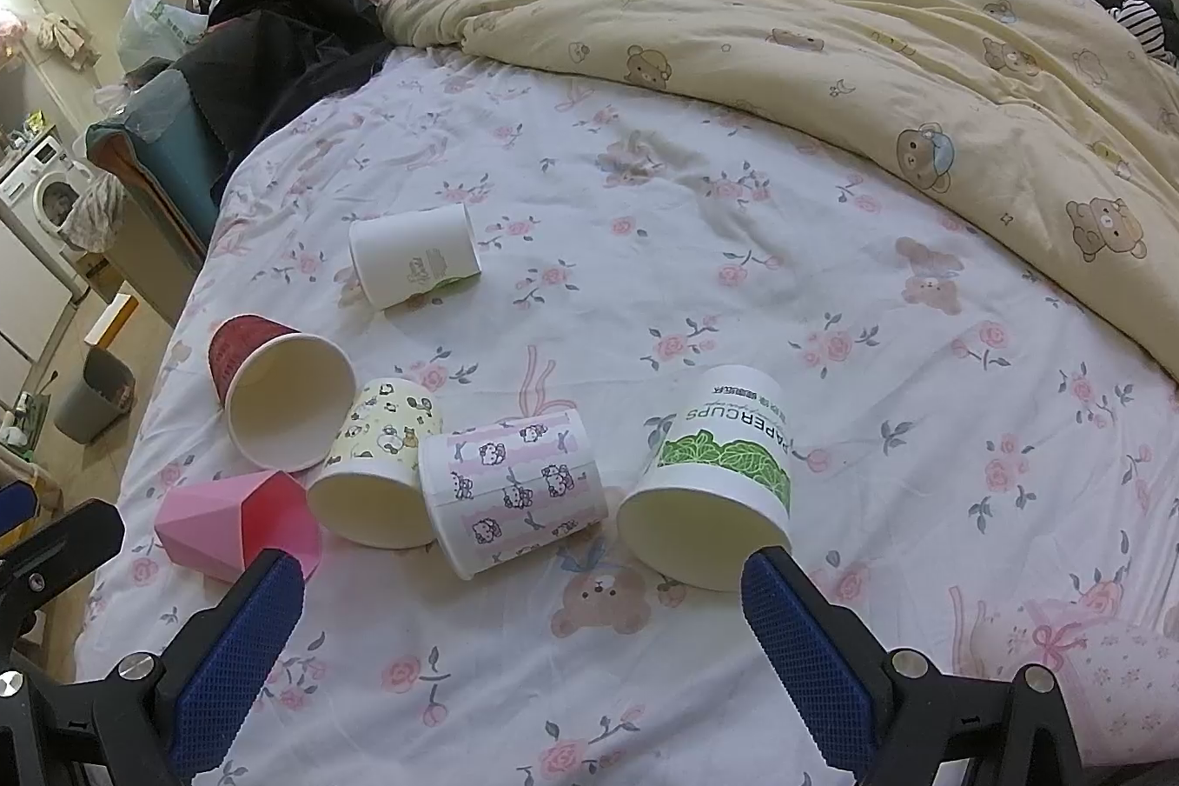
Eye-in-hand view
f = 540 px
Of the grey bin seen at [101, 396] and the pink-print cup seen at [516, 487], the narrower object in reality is the pink-print cup.
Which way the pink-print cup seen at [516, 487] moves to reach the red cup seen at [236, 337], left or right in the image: left.
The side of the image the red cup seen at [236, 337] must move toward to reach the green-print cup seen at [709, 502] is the right.
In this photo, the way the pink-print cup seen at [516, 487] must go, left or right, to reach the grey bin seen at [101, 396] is left.
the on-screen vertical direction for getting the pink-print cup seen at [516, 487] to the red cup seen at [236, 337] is up
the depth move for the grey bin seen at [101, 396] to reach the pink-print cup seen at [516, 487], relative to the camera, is closer
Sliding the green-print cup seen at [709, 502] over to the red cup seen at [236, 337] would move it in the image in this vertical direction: up.
